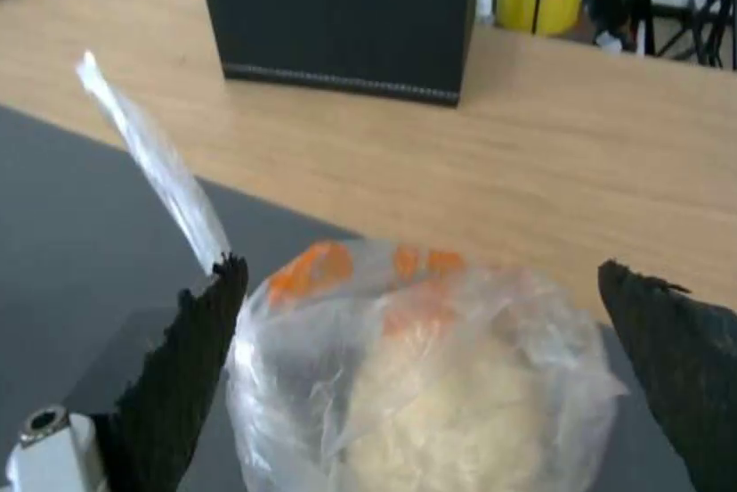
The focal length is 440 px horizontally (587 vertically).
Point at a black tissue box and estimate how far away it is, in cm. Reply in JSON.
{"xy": [368, 22], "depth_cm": 32.3}
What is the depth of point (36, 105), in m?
0.338
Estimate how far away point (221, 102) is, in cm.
33.6
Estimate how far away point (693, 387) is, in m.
0.091
